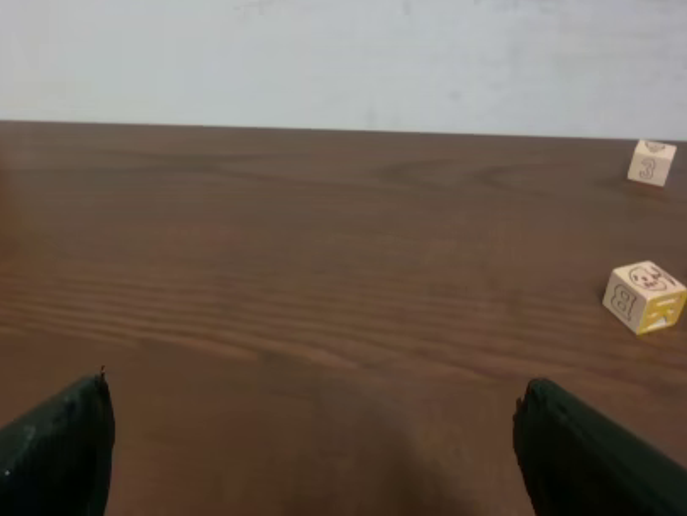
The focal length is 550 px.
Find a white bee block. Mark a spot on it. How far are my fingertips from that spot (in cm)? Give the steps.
Where the fingertips would meet: pixel (309, 406), depth ≈ 9.5 cm
White bee block: pixel (643, 293), depth ≈ 32.3 cm
Ahead = object depth − fingertip depth = 32.3 − 9.5 = 22.8 cm
Right of the fingertips ≈ 19.5 cm
Down from the fingertips ≈ 1.4 cm
Straight-line distance = √(ahead² + right² + down²) = √(22.8² + 19.5² + 1.4²) = 30.0 cm
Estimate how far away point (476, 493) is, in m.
0.253
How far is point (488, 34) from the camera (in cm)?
54.1
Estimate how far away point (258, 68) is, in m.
0.601
